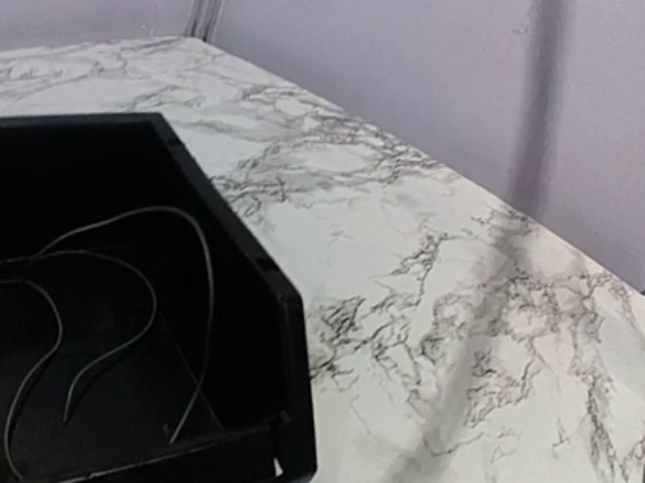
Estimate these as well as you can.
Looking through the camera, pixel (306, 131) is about 511 millimetres away.
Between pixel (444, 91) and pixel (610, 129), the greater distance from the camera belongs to pixel (444, 91).
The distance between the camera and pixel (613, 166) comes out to 508 millimetres.
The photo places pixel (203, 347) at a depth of 204 millimetres.
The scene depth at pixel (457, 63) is 573 millimetres.
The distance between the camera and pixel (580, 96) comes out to 507 millimetres.
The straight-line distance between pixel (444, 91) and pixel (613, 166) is 217 millimetres.
